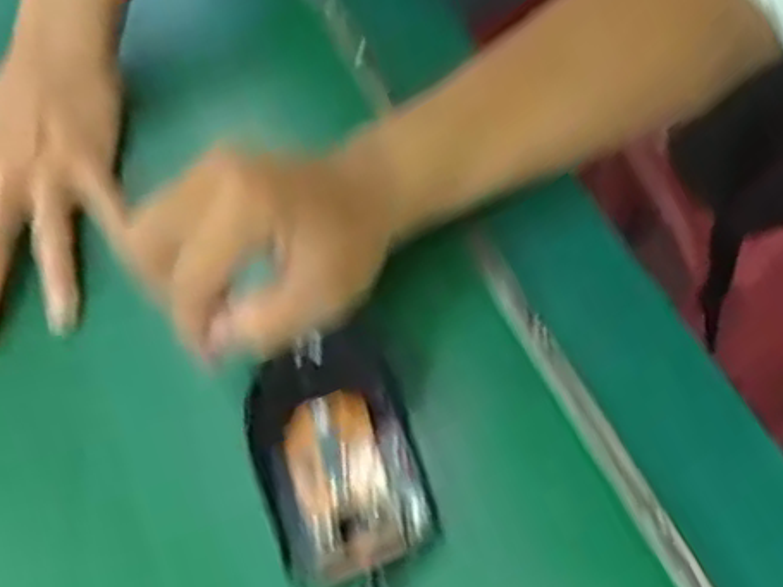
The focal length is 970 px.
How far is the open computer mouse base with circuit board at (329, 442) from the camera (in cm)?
39.0
